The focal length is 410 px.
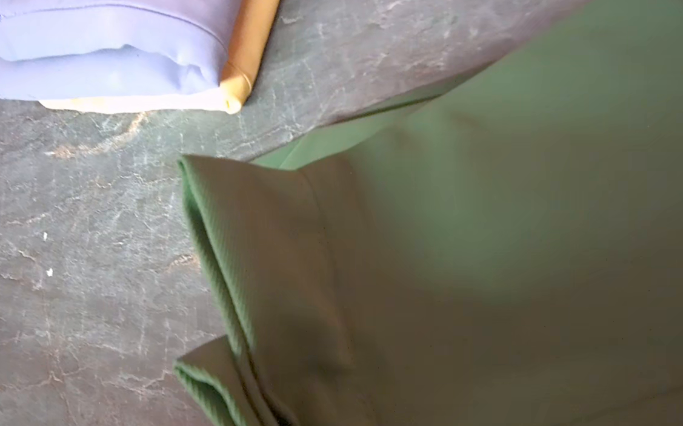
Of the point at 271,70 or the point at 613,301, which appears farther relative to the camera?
the point at 271,70

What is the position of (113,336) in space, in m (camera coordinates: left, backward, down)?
(0.154, -0.249, 0.078)

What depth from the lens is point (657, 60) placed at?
18.1cm

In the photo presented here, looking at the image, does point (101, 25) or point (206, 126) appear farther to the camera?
point (206, 126)

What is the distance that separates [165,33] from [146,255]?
13.1 cm

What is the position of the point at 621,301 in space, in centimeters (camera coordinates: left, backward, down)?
(-9.2, -15.4, 2.9)

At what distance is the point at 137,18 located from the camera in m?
0.192

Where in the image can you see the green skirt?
(579,277)

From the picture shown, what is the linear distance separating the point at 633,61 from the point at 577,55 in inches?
0.72

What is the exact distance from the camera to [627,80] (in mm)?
180

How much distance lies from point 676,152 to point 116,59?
0.837ft

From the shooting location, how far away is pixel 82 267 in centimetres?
27.0

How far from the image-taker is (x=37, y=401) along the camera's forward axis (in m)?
0.258

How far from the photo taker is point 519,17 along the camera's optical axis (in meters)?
0.214

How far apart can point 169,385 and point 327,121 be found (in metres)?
0.173

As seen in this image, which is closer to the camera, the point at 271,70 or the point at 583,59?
the point at 583,59

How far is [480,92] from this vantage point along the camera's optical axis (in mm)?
190

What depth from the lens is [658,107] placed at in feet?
0.573
